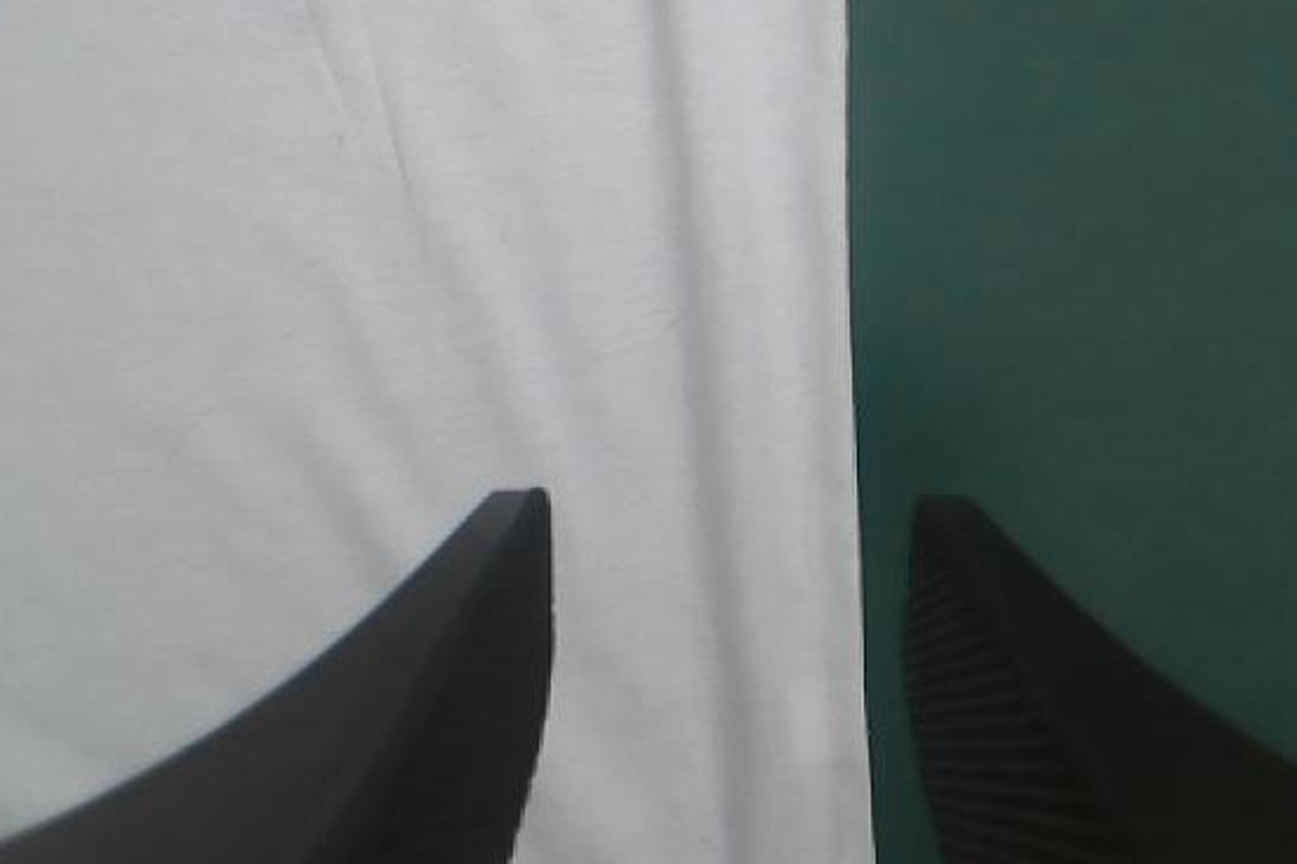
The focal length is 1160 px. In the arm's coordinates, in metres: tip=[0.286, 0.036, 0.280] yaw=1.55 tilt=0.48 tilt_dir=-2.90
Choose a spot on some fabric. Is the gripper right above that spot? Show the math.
Fabric: at (406, 88)
Where the gripper would land: (809, 460)
Error right in the image ≈ -0.117 m
Error up in the image ≈ 0.103 m
Image right, in the arm's axes = (cos(yaw), sin(yaw)) = (cos(1.55), sin(1.55)) = (0.021, 1.000)
Image up, in the arm's axes = (-sin(yaw), cos(yaw)) = (-1.000, 0.021)
Move = error right × image right + error up × image up = -0.117 × (0.021, 1.000) + 0.103 × (-1.000, 0.021) = (-0.105, -0.115) m
New position = tip + move = (0.286, 0.036) + (-0.105, -0.115) = (0.181, -0.079) m
Distance to move = √((-0.105)² + (-0.115)²) = 0.156 m
Lined up (within 0.02 m)? 0.156 ≥ 0.02, so no
